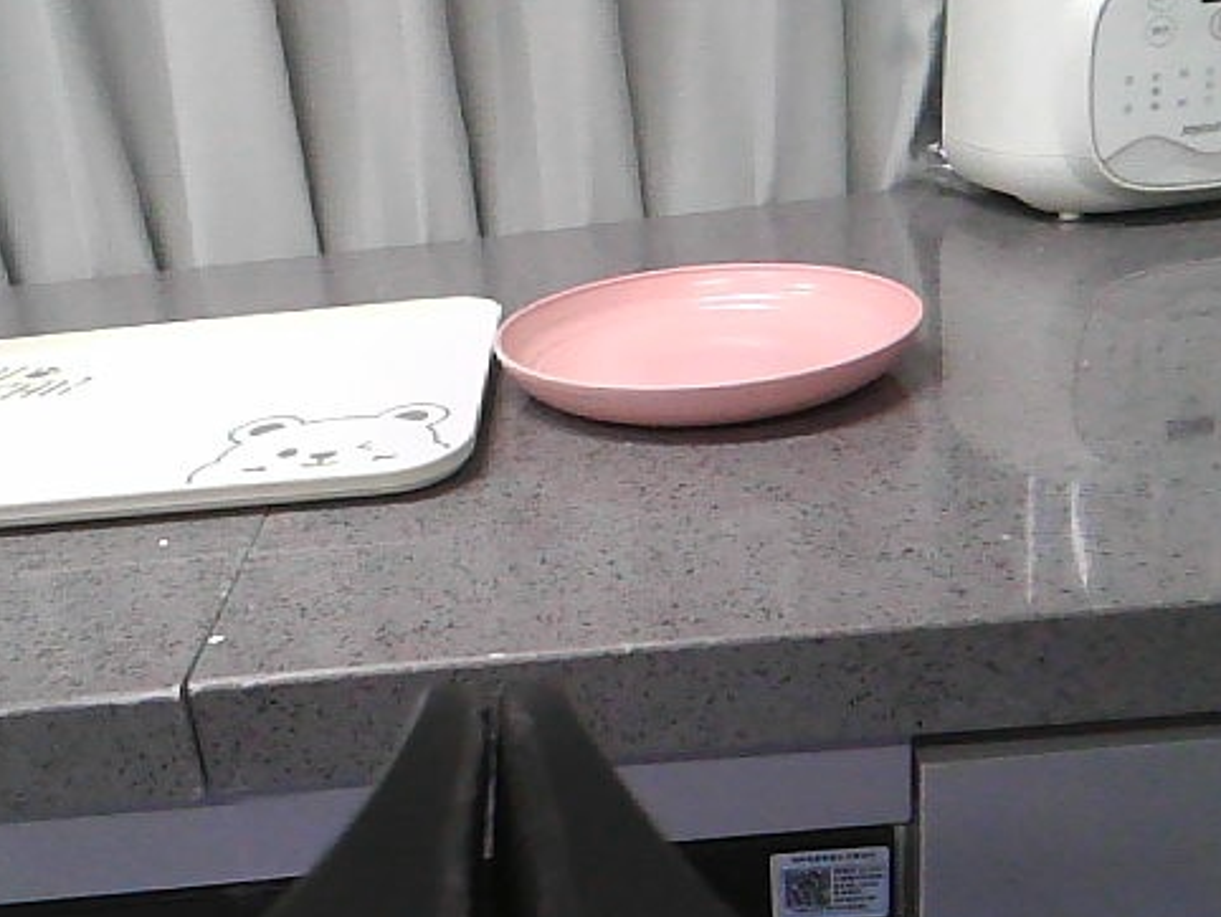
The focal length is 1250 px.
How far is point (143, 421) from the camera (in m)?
0.627
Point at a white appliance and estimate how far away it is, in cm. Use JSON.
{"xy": [1123, 31], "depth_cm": 71.4}
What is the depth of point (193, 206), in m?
0.984
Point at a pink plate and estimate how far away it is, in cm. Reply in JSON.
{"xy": [695, 343], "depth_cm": 63.4}
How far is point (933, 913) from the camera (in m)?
0.428
